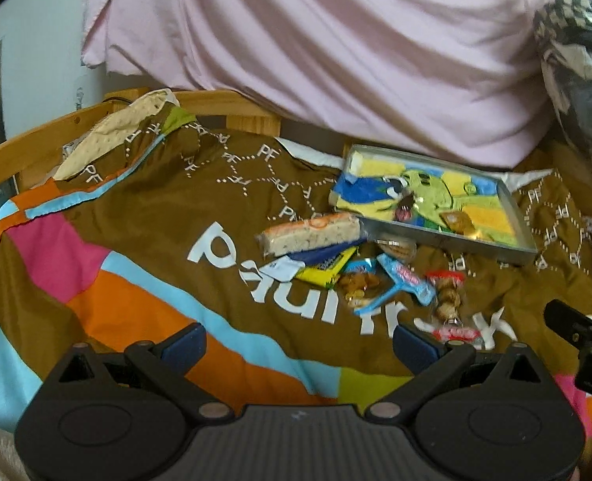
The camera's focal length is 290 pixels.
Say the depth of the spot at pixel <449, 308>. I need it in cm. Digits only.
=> 31.6
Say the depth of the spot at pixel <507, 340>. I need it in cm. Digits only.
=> 24.5
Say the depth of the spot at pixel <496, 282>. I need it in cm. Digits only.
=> 35.0
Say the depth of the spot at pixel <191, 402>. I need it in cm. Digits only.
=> 5.9
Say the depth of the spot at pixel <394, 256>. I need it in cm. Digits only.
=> 38.0
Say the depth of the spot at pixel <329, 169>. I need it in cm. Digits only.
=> 58.0
